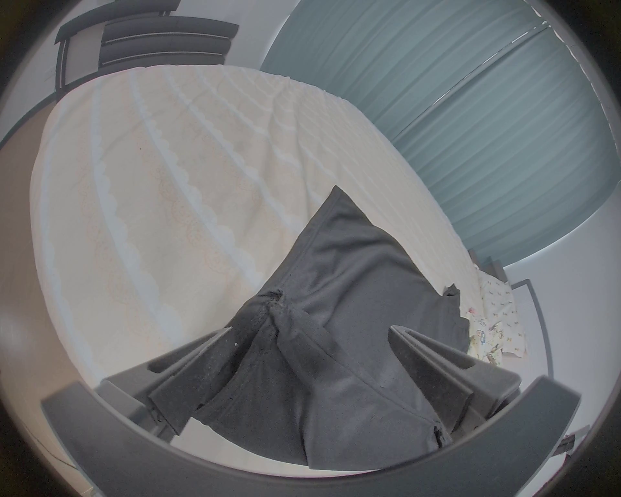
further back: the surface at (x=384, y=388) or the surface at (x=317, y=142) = surface at (x=317, y=142)
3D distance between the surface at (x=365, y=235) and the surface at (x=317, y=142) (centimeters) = 23
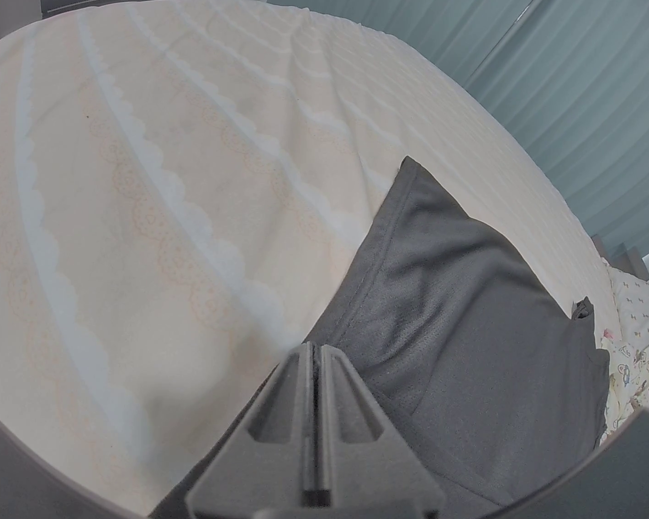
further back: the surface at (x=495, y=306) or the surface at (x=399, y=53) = surface at (x=399, y=53)
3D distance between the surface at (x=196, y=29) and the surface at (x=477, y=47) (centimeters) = 144
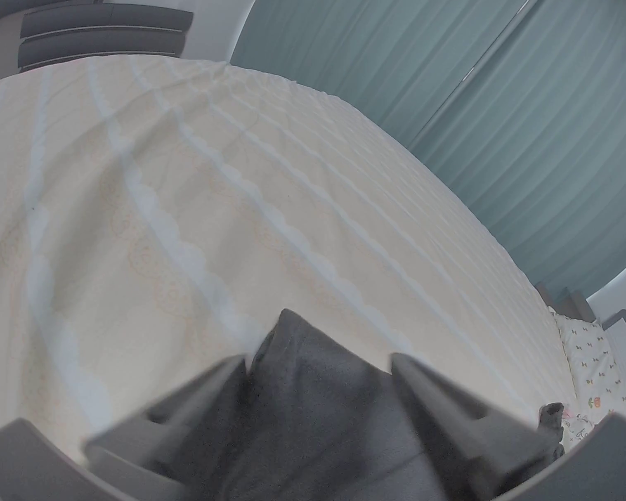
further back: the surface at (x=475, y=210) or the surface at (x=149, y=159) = surface at (x=475, y=210)
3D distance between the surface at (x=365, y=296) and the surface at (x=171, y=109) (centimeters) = 29
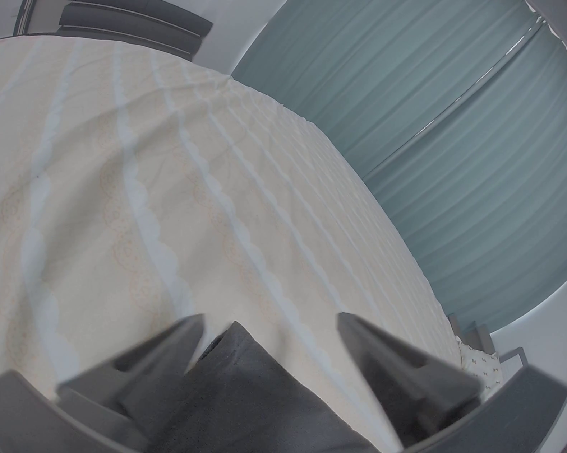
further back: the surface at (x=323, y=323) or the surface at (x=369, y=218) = surface at (x=369, y=218)
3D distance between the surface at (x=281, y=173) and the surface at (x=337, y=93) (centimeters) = 135
